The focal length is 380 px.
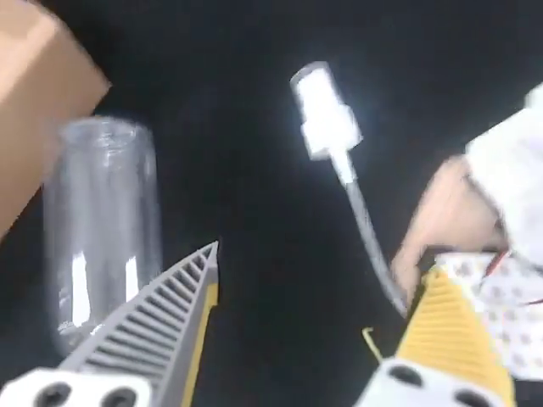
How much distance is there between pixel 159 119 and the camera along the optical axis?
0.695 feet

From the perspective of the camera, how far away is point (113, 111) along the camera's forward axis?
213mm

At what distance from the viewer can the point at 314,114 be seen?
0.641ft

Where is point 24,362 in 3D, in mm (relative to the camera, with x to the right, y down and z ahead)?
(-112, 77, 181)

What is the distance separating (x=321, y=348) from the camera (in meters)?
0.182

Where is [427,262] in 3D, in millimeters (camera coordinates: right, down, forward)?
(82, 31, 190)

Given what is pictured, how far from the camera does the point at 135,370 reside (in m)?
0.081

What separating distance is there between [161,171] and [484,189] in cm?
16.5

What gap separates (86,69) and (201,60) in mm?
62

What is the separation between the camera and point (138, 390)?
71 mm

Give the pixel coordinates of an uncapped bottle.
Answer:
[101, 229]

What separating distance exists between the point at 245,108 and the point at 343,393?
0.496ft

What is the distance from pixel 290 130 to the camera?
0.686 feet

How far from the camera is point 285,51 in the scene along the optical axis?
0.728ft

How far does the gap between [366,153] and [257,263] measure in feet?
0.268
